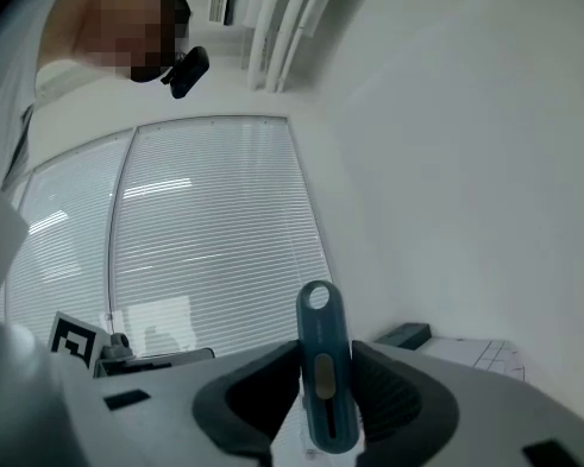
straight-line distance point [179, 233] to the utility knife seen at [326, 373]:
93.0 centimeters
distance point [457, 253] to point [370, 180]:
58.6 centimeters
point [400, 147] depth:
68.4 centimeters
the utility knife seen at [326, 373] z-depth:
8.4 centimeters
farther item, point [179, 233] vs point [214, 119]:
Point [214, 119]
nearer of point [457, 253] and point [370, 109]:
Point [457, 253]
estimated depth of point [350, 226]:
97.9 centimeters
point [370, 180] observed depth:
90.7 centimeters
